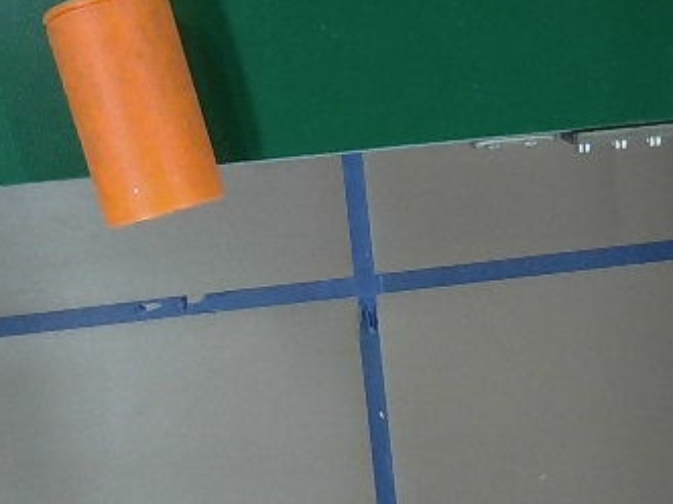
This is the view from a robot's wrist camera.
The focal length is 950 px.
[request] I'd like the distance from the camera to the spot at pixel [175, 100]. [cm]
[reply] 34.9 cm
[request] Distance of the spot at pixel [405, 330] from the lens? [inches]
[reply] 18.4 in
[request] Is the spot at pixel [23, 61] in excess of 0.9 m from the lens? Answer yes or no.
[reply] no
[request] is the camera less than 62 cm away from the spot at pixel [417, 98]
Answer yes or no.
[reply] yes
